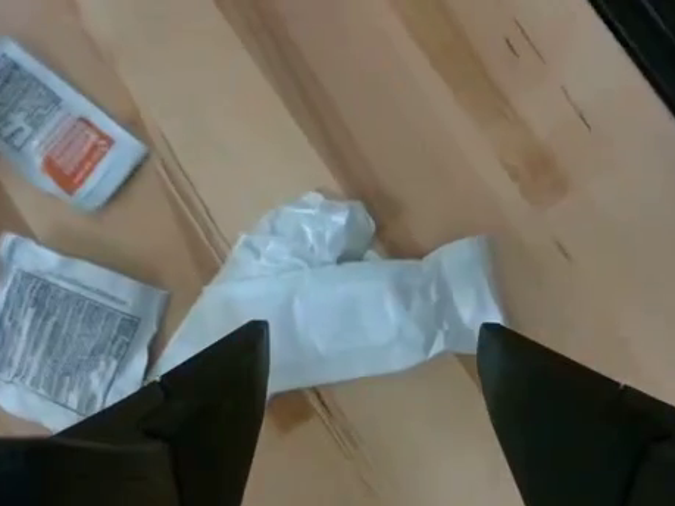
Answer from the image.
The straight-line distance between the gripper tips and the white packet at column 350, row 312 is 0.029 metres.
